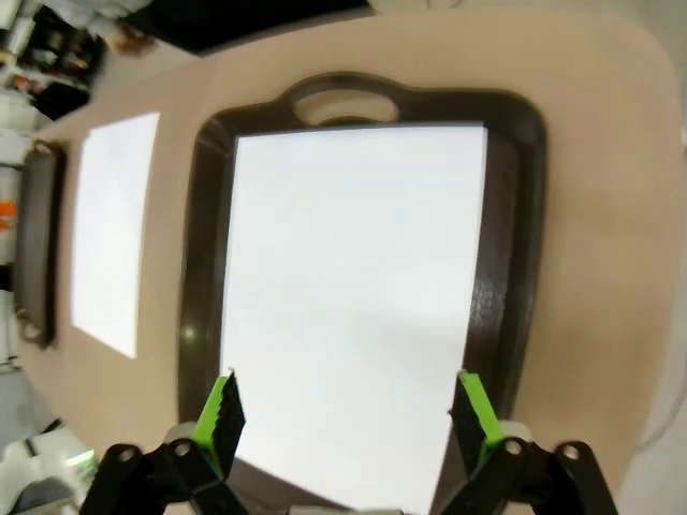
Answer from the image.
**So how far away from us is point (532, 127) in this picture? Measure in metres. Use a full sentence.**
The camera sees point (532, 127) at a depth of 0.199 m.

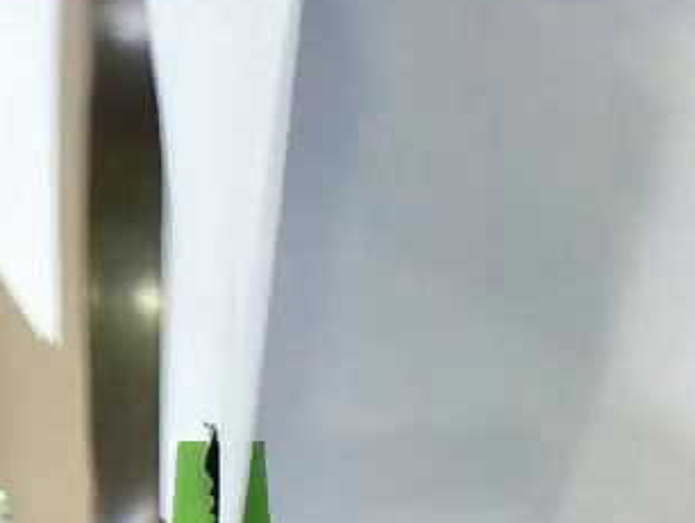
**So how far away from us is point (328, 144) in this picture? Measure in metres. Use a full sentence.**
The camera sees point (328, 144) at a depth of 0.212 m.

